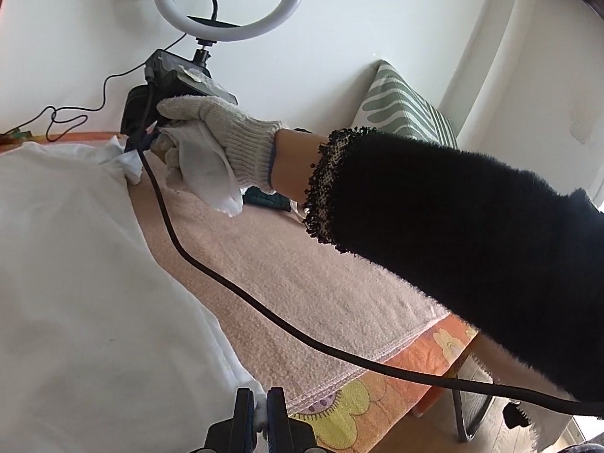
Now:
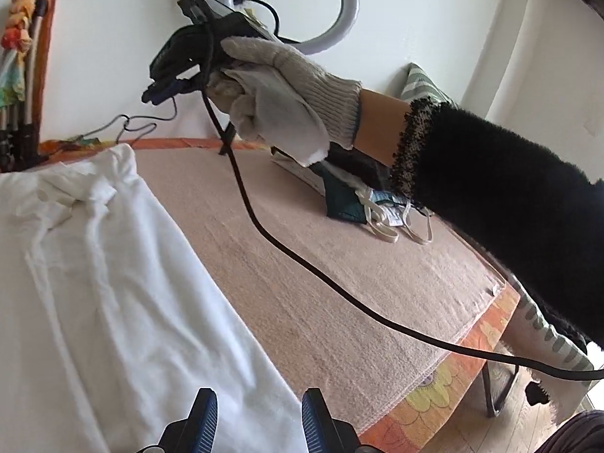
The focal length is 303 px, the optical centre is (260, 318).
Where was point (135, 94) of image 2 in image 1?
[71, 87]
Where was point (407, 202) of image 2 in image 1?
hidden
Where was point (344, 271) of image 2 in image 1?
[228, 256]
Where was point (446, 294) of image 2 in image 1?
[387, 293]
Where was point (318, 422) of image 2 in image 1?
on the gripper
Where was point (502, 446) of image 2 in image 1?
out of view
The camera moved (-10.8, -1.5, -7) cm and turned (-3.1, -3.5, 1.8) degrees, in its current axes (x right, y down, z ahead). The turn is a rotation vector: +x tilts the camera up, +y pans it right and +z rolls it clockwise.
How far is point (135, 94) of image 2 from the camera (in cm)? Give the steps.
Match in image 1: (71, 87)
Lens distortion: too large to triangulate
Estimated depth ≈ 42.5 cm
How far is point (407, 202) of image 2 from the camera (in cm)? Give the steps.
Match in image 1: hidden, so can't triangulate
Estimated depth ≈ 50.4 cm
